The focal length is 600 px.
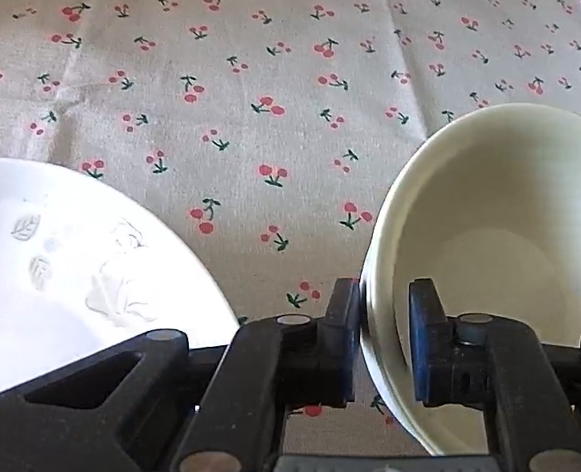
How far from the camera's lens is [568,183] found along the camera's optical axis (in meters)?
0.17

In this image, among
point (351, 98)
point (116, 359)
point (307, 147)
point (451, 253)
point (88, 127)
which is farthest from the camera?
point (351, 98)

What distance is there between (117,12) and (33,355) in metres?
0.21

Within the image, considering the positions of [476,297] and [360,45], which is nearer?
[476,297]

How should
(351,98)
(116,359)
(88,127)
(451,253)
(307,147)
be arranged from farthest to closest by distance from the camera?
1. (351,98)
2. (307,147)
3. (88,127)
4. (451,253)
5. (116,359)

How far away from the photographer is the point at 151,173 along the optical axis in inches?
10.30

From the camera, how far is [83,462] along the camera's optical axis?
0.211ft

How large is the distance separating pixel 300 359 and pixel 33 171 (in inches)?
5.36

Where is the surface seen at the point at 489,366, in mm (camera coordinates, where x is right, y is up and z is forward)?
(31, -21, 89)

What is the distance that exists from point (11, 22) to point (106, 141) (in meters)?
0.10

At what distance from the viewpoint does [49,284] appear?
19.6 centimetres

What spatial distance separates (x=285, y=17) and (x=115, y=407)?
12.20 inches

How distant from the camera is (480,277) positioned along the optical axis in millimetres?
183

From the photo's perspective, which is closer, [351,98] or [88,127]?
[88,127]

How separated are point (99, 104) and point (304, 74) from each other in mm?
114

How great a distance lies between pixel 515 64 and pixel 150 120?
252mm

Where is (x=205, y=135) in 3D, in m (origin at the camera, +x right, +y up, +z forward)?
(-0.041, 0.047, 0.280)

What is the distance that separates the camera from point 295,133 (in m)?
0.29

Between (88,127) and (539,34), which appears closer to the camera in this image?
(88,127)

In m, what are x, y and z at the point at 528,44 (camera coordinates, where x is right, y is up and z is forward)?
(0.174, 0.139, 0.394)

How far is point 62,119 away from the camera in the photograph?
26.4cm

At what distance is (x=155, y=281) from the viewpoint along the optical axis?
192mm

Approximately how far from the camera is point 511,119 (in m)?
0.16
